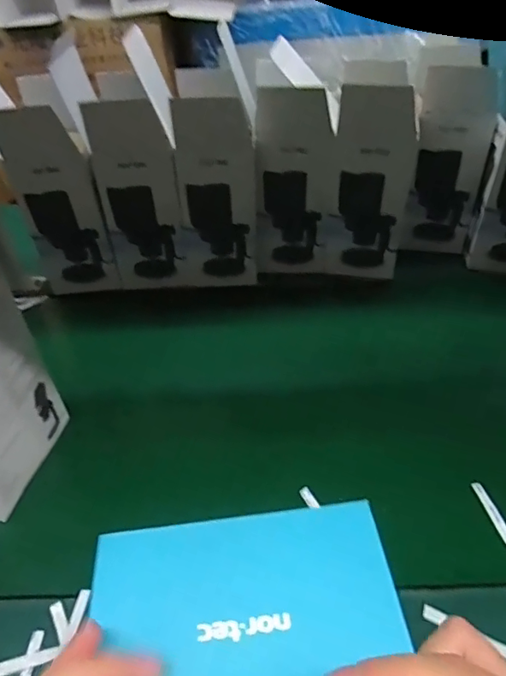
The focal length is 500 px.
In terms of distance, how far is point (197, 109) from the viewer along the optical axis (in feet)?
2.14

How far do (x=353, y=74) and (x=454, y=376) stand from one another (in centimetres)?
49.0

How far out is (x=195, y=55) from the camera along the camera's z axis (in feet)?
4.22

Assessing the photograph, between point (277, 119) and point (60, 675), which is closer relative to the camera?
point (60, 675)

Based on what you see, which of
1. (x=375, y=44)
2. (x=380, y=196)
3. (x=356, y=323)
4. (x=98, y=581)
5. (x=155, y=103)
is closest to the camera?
(x=98, y=581)

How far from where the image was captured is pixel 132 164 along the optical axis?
0.73m

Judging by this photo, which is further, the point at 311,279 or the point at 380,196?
the point at 311,279

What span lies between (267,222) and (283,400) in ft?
1.03

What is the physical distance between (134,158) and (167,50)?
0.65 m

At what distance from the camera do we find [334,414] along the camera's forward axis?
2.813ft

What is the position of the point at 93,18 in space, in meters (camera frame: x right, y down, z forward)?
(-0.372, -0.745, 1.165)

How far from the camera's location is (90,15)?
3.856 ft

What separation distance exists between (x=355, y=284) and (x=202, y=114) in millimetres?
381

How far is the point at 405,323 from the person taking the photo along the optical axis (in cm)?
82.9

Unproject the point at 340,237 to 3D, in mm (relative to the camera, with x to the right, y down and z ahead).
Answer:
(142, -163, 812)

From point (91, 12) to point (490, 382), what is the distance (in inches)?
47.58

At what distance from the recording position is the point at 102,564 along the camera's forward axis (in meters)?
0.26

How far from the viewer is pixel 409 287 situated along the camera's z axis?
84.7 centimetres

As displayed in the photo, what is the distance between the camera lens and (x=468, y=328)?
2.545ft

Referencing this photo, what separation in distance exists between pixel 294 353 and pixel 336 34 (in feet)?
3.08

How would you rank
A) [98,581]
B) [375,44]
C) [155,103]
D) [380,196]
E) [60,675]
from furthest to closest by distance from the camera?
[375,44] → [380,196] → [155,103] → [98,581] → [60,675]

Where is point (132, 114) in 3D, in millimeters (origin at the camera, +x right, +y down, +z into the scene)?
(-164, -303, 678)

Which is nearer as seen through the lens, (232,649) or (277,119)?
(232,649)
